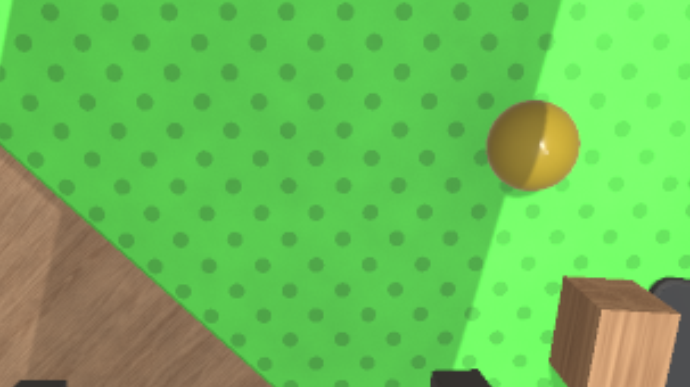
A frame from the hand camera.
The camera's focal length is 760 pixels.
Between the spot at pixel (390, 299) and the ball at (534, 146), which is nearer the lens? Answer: the ball at (534, 146)
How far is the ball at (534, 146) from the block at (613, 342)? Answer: 0.09 m
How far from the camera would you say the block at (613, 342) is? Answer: 0.33 m
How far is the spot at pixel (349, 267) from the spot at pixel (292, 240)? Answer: 0.03 m
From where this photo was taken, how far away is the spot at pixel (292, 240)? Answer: 0.36 m
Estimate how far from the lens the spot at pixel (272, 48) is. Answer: 0.35 m
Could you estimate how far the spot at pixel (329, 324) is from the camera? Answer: 0.37 m
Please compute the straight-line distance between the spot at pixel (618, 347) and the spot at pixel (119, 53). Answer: 0.26 m
